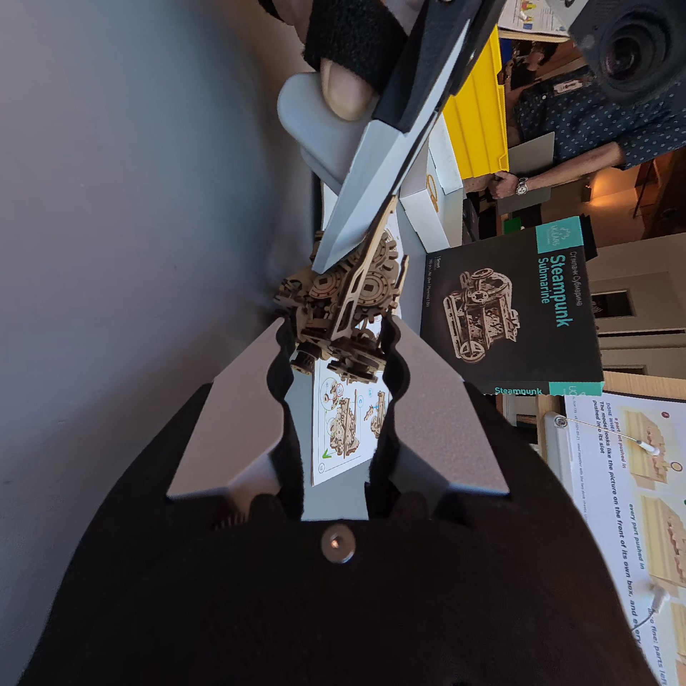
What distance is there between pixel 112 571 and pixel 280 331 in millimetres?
84

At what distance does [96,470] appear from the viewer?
0.10 meters

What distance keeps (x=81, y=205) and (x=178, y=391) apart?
0.240 feet

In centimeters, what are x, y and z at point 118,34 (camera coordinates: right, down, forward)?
(-8.6, -11.8, 11.0)

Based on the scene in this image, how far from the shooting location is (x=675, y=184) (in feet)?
13.83

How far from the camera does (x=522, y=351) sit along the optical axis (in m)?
0.30

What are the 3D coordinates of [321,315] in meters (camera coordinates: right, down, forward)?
(-0.010, -0.014, 0.141)

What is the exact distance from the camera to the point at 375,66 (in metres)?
0.10

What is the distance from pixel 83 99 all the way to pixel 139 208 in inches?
1.41

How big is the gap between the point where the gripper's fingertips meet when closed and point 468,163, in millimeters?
476

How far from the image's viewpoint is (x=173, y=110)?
0.412ft

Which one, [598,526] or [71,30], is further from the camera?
[598,526]

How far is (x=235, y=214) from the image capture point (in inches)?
5.87

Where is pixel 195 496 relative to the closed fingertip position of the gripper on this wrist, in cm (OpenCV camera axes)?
(-3.0, 4.6, -9.2)

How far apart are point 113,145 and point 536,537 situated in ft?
0.56

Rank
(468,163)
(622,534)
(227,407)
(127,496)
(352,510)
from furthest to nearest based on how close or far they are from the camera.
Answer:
(468,163) → (622,534) → (352,510) → (227,407) → (127,496)

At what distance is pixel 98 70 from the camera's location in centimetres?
10.4

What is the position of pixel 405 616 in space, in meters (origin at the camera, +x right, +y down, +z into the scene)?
(0.009, 0.040, 0.042)

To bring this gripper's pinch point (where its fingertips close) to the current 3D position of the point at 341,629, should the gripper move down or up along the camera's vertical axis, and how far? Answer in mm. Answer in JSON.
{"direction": "down", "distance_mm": 54}

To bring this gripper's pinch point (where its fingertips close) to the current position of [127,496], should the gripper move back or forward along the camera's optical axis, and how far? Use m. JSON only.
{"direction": "back", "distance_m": 0.092}

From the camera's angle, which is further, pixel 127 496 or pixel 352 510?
pixel 352 510

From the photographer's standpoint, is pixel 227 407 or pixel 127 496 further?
pixel 227 407

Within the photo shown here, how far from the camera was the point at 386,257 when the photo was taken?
0.462 feet

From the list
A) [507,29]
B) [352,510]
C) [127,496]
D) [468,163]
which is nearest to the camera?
[127,496]

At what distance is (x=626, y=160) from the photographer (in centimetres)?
117.1

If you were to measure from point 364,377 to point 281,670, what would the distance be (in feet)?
0.34

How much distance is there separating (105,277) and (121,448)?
6.1 centimetres
